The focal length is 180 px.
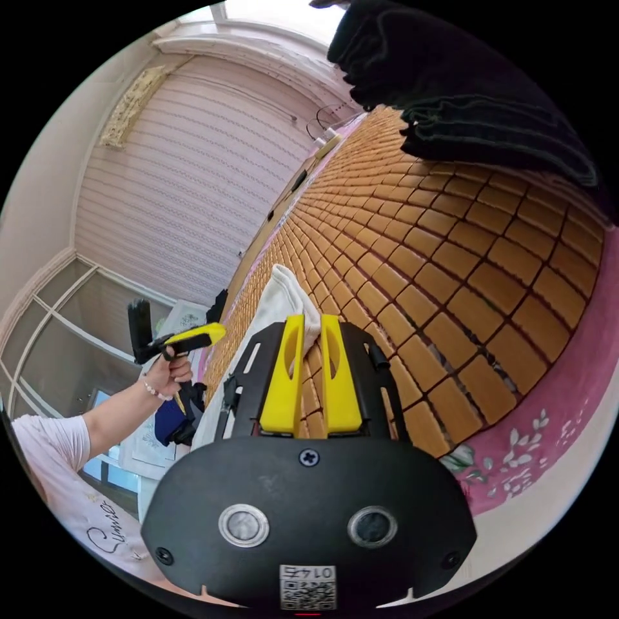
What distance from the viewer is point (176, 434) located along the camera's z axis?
0.577 m

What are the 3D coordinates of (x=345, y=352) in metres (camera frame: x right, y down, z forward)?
(0.018, 0.018, 0.088)

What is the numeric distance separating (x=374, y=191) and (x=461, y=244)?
0.545 ft

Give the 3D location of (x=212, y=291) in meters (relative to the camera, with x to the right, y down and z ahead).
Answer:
(-1.090, -0.278, 1.837)

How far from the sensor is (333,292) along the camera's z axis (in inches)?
8.10

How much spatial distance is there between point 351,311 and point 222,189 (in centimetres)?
170.9

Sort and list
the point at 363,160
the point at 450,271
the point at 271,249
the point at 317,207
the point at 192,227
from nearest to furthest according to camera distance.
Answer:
the point at 450,271, the point at 363,160, the point at 317,207, the point at 271,249, the point at 192,227

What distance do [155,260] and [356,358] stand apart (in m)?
2.180

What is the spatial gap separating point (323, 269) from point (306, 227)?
0.666 ft

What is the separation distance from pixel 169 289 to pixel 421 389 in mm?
2306

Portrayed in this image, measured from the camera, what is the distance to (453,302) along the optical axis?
0.301 feet

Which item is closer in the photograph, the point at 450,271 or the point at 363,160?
the point at 450,271

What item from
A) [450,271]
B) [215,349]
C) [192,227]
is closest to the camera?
[450,271]

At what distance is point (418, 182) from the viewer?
0.463ft

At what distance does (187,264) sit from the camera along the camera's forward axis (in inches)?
61.69

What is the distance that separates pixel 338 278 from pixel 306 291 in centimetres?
6.5

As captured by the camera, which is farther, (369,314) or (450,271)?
(369,314)

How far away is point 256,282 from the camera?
625mm

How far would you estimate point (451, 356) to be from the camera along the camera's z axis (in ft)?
0.275

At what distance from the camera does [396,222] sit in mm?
155

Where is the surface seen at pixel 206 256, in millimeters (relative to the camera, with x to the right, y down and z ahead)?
(-1042, -598, 1579)

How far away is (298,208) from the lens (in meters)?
0.550
